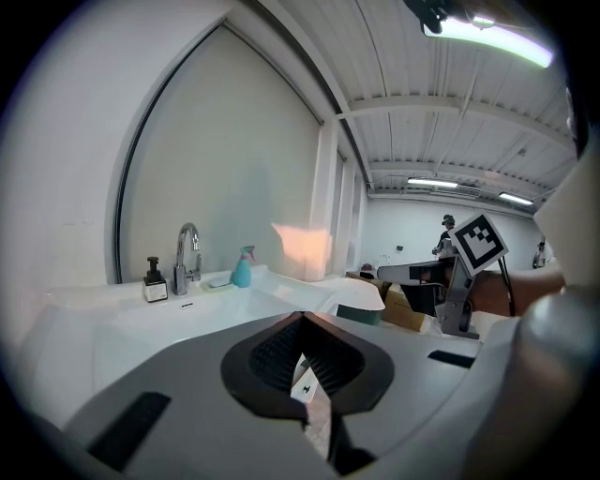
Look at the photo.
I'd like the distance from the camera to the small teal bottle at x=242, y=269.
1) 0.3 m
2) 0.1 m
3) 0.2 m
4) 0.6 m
4)
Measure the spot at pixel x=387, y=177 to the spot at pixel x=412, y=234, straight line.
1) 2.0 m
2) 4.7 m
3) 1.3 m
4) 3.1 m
1)
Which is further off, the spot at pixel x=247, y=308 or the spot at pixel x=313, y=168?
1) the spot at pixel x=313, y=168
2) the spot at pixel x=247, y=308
1)
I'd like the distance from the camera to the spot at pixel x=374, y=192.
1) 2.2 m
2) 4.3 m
2)
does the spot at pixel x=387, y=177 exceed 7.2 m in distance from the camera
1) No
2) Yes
1)
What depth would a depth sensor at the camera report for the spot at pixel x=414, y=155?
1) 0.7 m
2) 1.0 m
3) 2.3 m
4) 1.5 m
3)
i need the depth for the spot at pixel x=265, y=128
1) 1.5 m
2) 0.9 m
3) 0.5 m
2)
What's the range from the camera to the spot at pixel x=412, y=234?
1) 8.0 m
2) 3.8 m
2)
